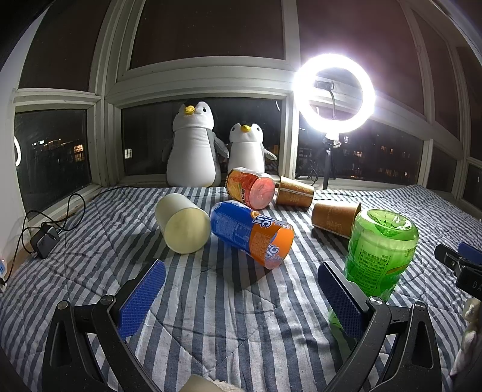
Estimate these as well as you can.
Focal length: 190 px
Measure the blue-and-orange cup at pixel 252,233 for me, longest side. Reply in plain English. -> The longest measurement of the blue-and-orange cup at pixel 252,233 is around 13.1cm.
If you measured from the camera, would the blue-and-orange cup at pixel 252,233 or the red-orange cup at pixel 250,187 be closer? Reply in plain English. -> Comparing how far the blue-and-orange cup at pixel 252,233 and the red-orange cup at pixel 250,187 are from the camera, the nearer is the blue-and-orange cup.
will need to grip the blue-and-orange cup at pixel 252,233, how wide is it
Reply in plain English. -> The span of the blue-and-orange cup at pixel 252,233 from edge to edge is 5.6cm.
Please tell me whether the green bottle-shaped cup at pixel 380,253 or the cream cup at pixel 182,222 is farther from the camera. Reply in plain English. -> Seen from the camera, of the green bottle-shaped cup at pixel 380,253 and the cream cup at pixel 182,222 the further one is the cream cup.
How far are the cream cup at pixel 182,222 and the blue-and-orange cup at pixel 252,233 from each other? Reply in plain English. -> Measured point to point, the cream cup at pixel 182,222 and the blue-and-orange cup at pixel 252,233 are 9.8cm apart.
